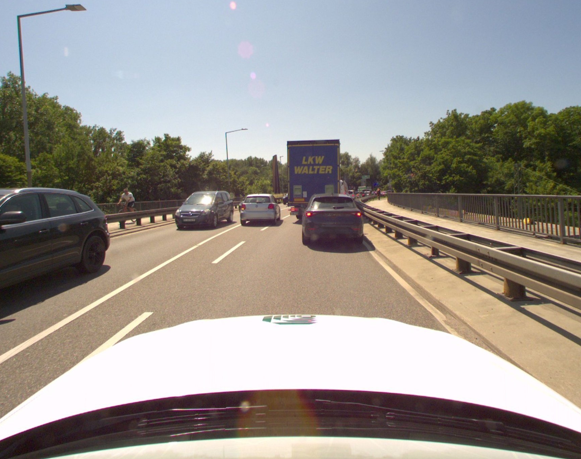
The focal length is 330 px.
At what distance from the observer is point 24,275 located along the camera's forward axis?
481cm

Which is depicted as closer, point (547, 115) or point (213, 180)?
point (213, 180)

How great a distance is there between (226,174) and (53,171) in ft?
74.8

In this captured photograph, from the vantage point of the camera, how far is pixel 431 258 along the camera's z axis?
21.7 ft

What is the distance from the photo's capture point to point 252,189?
154 ft

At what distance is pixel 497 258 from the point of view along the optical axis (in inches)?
158

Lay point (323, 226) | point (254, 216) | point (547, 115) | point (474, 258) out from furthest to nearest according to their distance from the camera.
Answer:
point (547, 115) > point (254, 216) > point (323, 226) > point (474, 258)

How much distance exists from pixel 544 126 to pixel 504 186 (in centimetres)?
1709

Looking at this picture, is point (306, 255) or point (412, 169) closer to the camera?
point (306, 255)

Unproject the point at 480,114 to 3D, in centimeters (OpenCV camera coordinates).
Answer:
(3999, -2396, 6769)

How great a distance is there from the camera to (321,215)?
8741 millimetres

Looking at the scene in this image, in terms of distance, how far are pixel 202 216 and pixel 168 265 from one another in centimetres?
707

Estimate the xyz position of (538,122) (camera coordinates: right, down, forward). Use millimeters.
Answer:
(41016, -17544, 53477)

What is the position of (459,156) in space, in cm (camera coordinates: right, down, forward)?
(2617, -1137, 5069)

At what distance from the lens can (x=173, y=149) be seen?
36.5 meters

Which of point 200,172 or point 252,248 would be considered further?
point 200,172

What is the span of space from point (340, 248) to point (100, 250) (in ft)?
18.3

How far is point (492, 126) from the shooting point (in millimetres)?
65425

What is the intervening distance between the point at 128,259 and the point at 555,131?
6761 cm

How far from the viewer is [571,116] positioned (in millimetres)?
59867

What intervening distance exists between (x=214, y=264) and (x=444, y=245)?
175 inches

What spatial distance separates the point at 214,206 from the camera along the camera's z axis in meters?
14.6

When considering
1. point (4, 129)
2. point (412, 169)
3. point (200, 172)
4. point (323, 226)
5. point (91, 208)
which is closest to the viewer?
point (91, 208)
